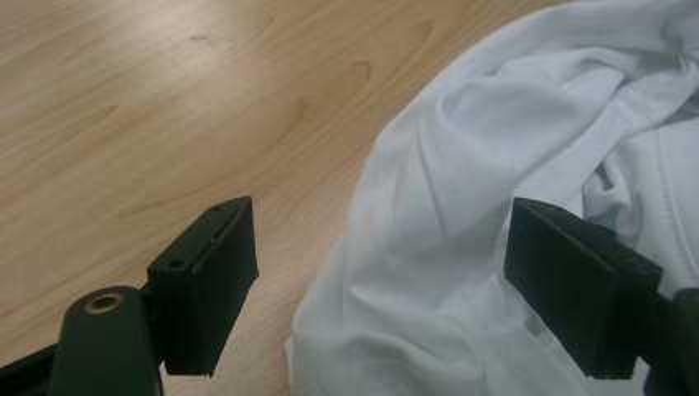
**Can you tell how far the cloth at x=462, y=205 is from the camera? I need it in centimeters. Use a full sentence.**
From where the picture was taken, the cloth at x=462, y=205 is about 8.6 centimeters away.

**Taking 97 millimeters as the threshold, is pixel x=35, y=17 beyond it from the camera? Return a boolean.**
true

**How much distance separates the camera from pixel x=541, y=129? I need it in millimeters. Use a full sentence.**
The depth of pixel x=541, y=129 is 103 millimeters.

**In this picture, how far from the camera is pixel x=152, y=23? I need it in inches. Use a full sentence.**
Seen from the camera, pixel x=152, y=23 lies at a depth of 8.1 inches.

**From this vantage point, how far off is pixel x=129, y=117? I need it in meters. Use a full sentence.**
The distance between the lens and pixel x=129, y=117 is 0.175 meters.

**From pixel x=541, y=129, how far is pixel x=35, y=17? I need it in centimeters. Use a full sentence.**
Pixel x=35, y=17 lies at a distance from pixel x=541, y=129 of about 27.3 centimeters.

